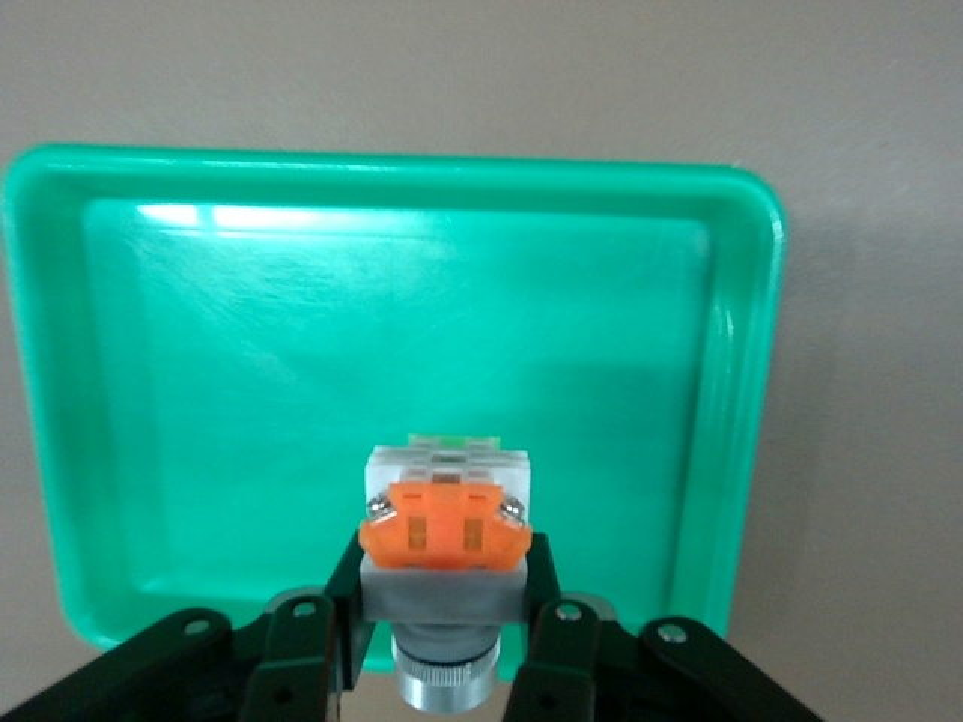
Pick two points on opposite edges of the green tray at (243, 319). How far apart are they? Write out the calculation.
Actual span ≈ 33.3 cm
Opposite edges: (29, 394), (759, 416)
Span in pixels = √((759 − 29)² + (416 − 394)²) = 730 px
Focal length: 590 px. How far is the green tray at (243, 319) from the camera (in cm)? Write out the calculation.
Distance from the camera = focal length × actual span / span in pixels = 590 × 33.3 / 730 = 26.9 cm
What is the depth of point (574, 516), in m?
0.30
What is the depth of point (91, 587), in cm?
30.2
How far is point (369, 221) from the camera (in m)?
0.27
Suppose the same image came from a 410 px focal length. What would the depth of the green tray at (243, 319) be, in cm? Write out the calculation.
Distance from the camera = focal length × actual span / span in pixels = 410 × 33.3 / 730 = 18.7 cm
